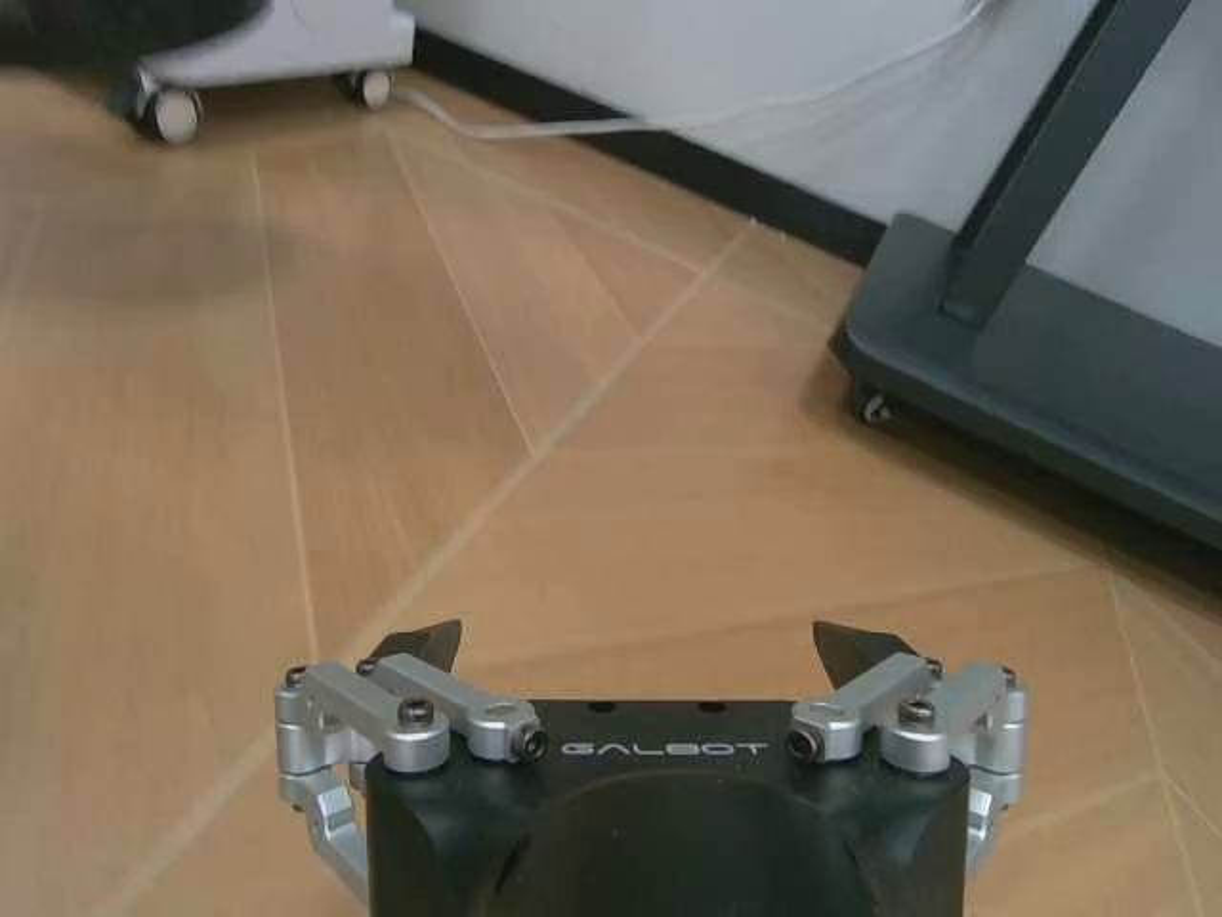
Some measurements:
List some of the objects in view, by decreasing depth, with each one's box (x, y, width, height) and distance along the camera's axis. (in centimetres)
white wheeled cabinet: [126, 0, 288, 145], 77.1 cm
black metal rolling stand: [832, 0, 390, 548], 58.0 cm

